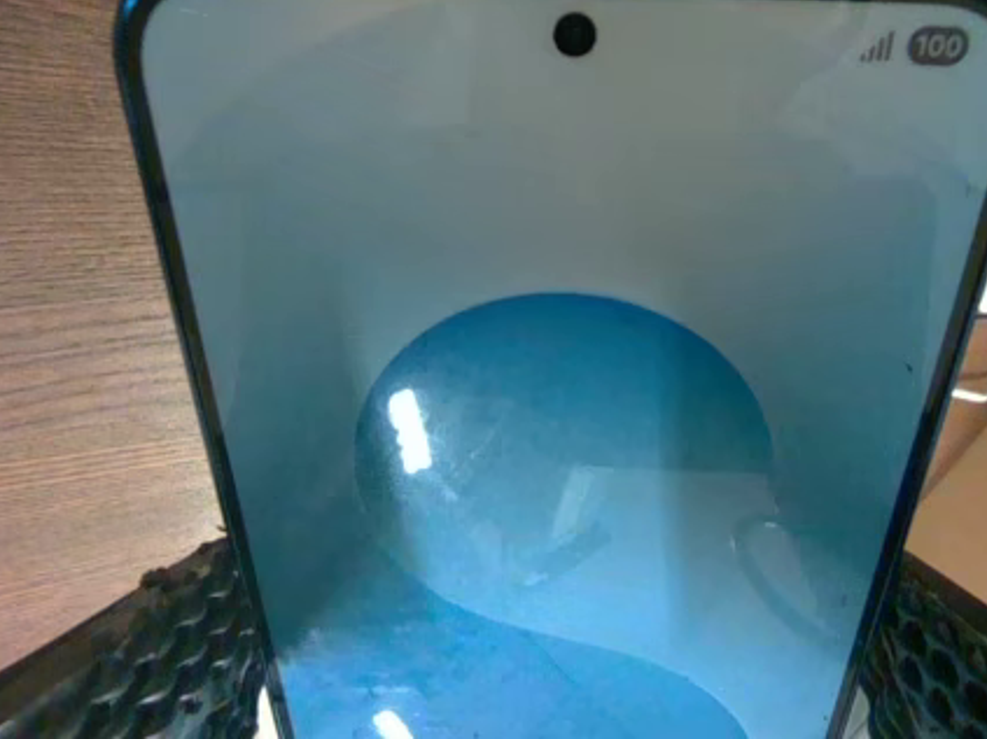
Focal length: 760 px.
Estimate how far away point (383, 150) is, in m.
0.058
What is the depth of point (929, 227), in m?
0.060
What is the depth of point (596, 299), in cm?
6.4
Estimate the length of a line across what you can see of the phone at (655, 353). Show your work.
True span ≈ 6.8 cm
Opposite edges: (185, 342), (954, 360)
Span in the image = √((954 - 185)² + (360 - 342)²) = 769 px
